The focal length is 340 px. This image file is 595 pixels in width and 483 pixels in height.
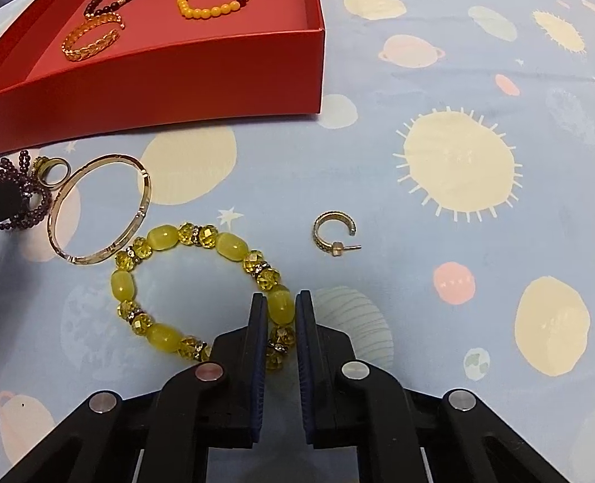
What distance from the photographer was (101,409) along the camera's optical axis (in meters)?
0.063

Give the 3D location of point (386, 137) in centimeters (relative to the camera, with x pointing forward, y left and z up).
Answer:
(16.1, -4.4, 5.0)

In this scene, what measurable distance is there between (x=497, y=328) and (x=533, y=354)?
2.3cm

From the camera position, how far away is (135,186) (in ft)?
0.507

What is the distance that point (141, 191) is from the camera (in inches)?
6.05

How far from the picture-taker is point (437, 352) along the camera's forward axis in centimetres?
12.1

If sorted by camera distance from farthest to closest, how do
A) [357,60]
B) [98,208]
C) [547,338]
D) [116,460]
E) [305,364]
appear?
[357,60] → [98,208] → [547,338] → [305,364] → [116,460]

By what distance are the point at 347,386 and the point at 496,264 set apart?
9.7 cm

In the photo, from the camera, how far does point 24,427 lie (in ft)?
0.348

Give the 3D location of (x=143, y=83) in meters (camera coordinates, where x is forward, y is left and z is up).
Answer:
(0.134, 0.070, 0.071)

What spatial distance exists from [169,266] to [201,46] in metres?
0.092

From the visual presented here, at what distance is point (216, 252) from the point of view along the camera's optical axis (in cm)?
14.0

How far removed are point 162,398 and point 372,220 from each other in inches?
4.23

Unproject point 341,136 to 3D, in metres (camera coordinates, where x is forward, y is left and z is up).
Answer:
(0.162, -0.022, 0.051)

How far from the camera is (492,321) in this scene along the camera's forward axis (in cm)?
12.4

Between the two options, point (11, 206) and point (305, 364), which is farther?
point (11, 206)

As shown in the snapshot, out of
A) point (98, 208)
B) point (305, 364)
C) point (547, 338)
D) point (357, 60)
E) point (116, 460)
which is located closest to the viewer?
point (116, 460)

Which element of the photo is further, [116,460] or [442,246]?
[442,246]

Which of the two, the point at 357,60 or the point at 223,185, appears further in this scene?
the point at 357,60

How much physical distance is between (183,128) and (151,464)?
15.9cm

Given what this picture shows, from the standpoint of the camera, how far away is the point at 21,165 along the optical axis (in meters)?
0.152

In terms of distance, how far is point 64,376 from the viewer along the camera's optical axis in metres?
0.118

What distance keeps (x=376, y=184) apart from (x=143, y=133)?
0.125m
